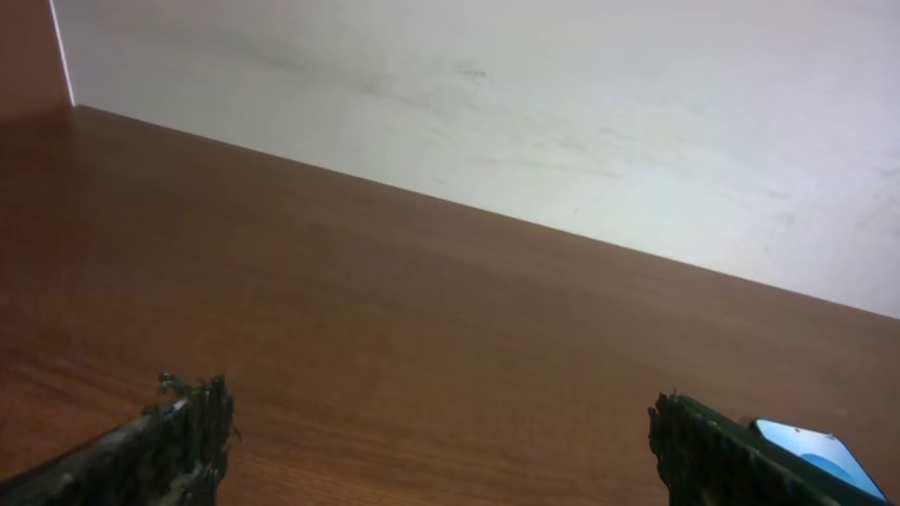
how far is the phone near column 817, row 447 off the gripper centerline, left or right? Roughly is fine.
293 mm right
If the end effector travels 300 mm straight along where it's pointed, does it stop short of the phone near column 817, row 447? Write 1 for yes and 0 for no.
0
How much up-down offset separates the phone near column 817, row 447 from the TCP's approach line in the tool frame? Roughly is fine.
225 mm down
